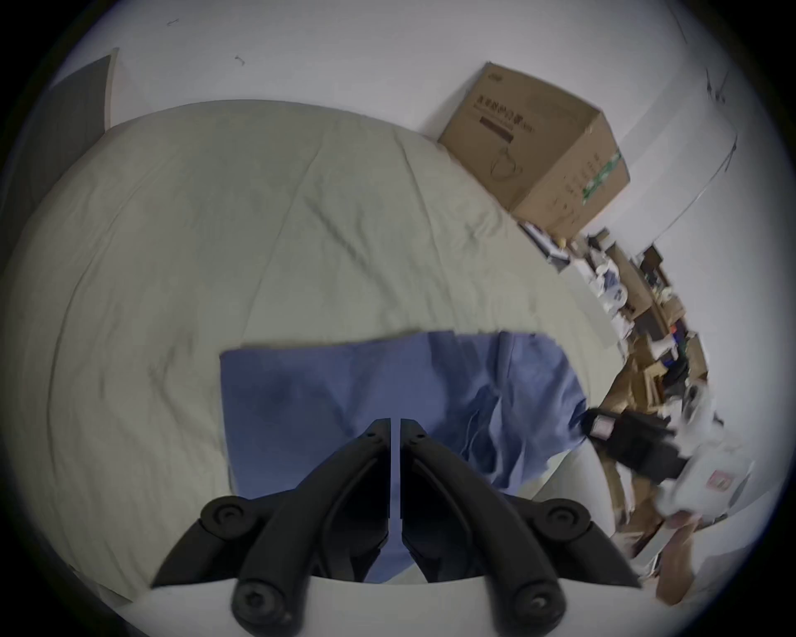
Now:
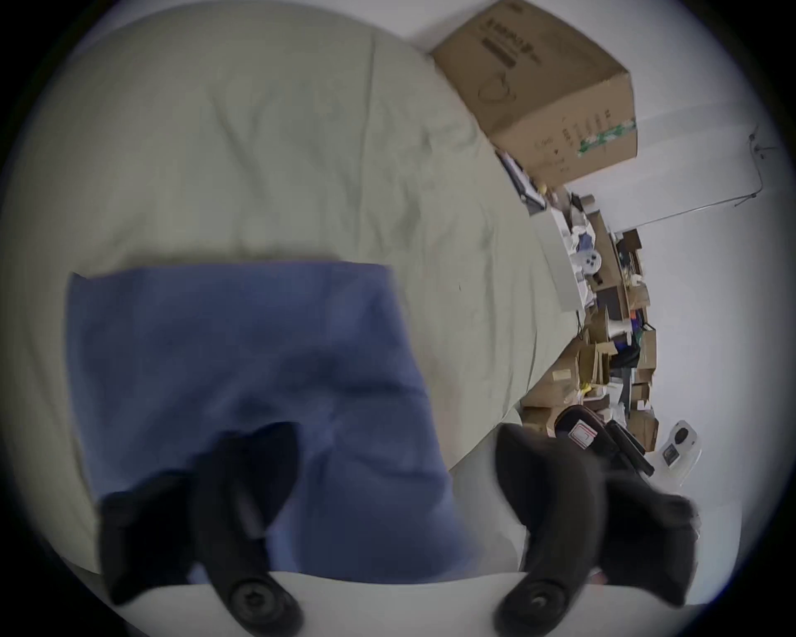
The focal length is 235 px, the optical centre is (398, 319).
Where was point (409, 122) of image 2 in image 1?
[456, 222]
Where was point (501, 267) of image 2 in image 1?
[548, 324]
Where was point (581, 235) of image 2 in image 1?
[605, 274]
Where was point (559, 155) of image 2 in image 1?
[569, 208]
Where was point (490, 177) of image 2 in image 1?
[521, 250]
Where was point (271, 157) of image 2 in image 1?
[386, 269]
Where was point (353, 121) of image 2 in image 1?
[423, 232]
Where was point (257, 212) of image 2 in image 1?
[392, 311]
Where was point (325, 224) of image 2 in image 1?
[435, 317]
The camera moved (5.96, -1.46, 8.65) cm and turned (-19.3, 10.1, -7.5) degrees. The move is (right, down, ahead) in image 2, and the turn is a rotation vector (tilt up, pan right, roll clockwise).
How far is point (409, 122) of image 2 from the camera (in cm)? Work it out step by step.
In image 1: (456, 222)
Lens distortion: too large to triangulate
Depth ≈ 27.5 cm
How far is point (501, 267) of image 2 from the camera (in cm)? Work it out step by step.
In image 1: (548, 324)
Lens distortion: too large to triangulate
Depth ≈ 34.3 cm
